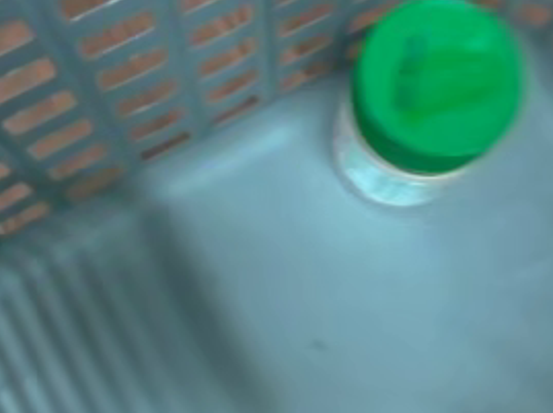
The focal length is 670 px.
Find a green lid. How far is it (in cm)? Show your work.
Location: (438, 68)
Opposite edges: (354, 86), (521, 86)
Span in the image = 521 − 354 = 167 px
Physical span ≈ 6.3 cm
Depth = focal length × physical span ÷ span in the image = 670 × 6.3 ÷ 167 = 25.3 cm
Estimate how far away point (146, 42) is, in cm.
22.4
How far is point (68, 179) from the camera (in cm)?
28.7
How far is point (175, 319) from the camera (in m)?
0.33
